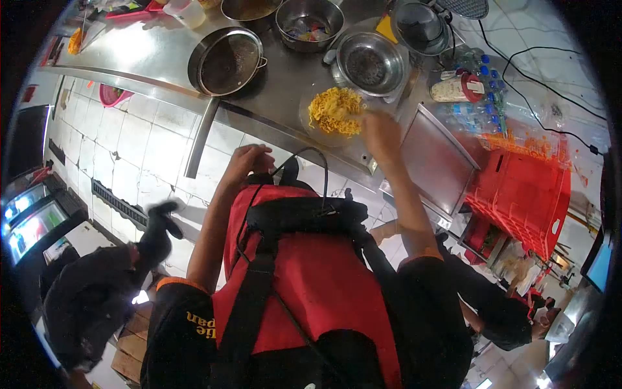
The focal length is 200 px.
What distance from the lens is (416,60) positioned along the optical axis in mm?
475

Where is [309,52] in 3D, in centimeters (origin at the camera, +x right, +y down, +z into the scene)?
(-0.9, -42.6, 46.8)

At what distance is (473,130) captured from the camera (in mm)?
553

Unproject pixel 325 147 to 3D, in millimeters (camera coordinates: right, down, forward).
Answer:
(38, -141, 537)

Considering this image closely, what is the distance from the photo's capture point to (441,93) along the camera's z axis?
18.44 inches

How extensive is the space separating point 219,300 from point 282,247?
126 mm

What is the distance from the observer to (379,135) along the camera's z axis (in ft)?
1.16

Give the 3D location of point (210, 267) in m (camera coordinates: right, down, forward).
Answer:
(-0.197, 0.134, 0.333)

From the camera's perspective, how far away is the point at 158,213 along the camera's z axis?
4.330 feet

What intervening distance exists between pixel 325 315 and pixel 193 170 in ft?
1.34

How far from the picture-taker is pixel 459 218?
1.84 metres

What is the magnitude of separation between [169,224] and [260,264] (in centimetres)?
158.6

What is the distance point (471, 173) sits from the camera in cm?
68.6

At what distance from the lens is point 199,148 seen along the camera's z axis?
15.97 inches

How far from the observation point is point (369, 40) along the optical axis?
411 millimetres
